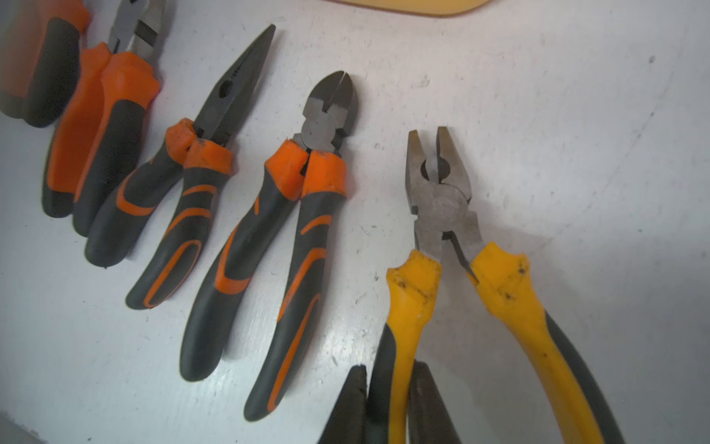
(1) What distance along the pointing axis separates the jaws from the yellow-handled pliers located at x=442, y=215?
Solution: 1.2 inches
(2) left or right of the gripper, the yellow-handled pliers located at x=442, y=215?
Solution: right
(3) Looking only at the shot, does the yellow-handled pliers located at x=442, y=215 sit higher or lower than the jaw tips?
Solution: higher
